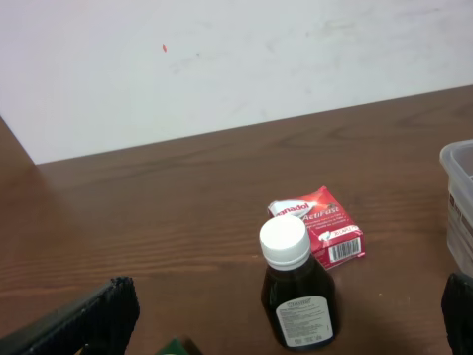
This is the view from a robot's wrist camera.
Question: How far should I advance the hand so its fingertips are level with the dark bottle? In centimetres, please. Round it. Write numbers in words.
Answer: eight centimetres

Question: left or right of the jaws: the dark bottle
Answer: right

